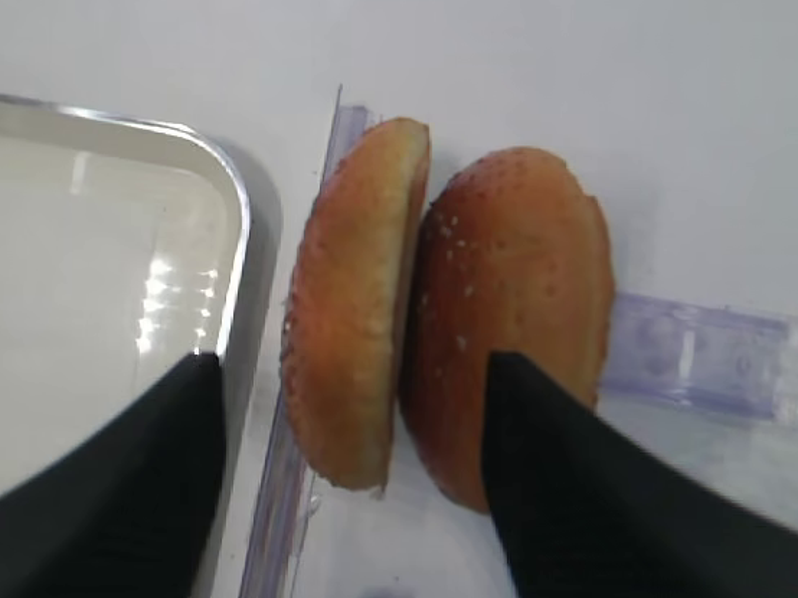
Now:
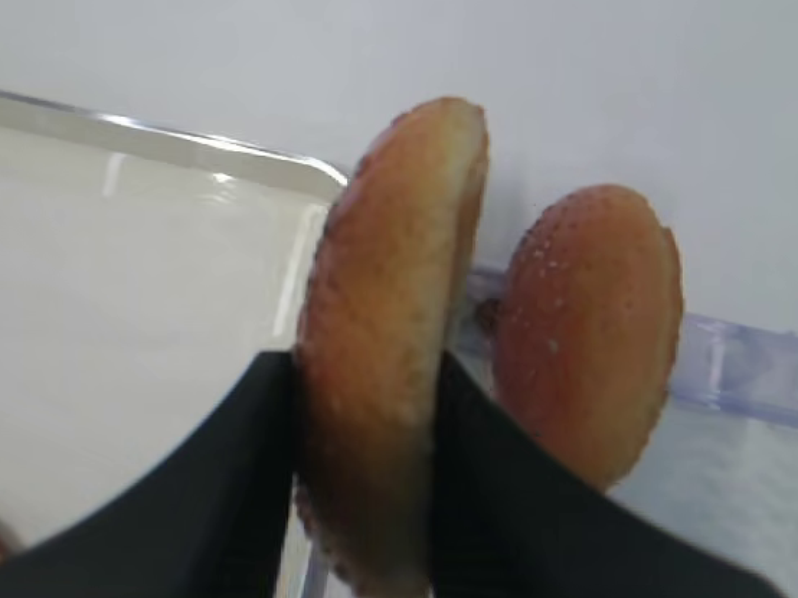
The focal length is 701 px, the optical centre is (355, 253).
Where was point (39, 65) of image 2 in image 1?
out of view
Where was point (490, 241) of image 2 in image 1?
hidden
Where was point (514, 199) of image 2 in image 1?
hidden
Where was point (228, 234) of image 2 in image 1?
[80, 216]
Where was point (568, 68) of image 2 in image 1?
[468, 13]
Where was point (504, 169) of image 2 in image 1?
hidden
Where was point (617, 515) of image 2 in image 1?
on the gripper
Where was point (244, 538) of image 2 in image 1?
on the gripper
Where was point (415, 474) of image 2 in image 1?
on the gripper
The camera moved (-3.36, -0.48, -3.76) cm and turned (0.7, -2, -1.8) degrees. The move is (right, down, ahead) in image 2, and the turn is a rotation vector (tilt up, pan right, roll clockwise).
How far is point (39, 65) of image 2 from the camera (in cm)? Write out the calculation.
In image 1: out of view, so can't triangulate
Depth by eye ≈ 28.6 cm
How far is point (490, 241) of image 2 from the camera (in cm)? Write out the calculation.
In image 1: hidden, so can't triangulate
Depth by eye ≈ 27.5 cm
